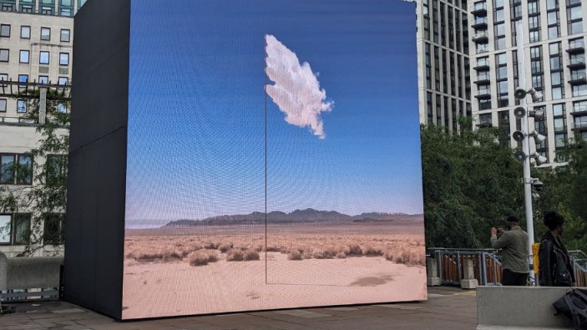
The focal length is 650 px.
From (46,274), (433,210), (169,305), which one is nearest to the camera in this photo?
(169,305)

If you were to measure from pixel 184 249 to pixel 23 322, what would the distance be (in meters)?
3.23

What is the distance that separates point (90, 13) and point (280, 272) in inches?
304

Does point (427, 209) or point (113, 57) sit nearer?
point (113, 57)

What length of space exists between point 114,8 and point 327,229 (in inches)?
263

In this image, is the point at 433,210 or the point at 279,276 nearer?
the point at 279,276

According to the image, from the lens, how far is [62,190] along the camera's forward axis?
24.7m

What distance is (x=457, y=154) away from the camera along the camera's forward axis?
35.6 m

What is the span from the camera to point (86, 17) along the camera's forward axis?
15838 mm

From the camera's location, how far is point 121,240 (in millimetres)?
12384

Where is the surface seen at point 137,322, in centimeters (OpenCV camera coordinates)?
(-292, 294, 1211)

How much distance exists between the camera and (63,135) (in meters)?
27.8

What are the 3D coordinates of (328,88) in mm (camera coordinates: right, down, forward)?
(816, -1796, 15080)

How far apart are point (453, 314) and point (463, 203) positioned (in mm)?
14862

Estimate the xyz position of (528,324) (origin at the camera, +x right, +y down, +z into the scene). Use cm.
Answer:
(268, 181, 751)

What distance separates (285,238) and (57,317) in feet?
16.0

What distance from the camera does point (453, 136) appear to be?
3914 centimetres

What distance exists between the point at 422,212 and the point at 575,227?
22.8 m

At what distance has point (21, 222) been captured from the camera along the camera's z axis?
1015 inches

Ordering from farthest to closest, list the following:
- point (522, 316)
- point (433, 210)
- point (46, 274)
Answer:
1. point (433, 210)
2. point (46, 274)
3. point (522, 316)

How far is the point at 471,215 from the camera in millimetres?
25566

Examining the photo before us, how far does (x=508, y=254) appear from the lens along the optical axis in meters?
11.9
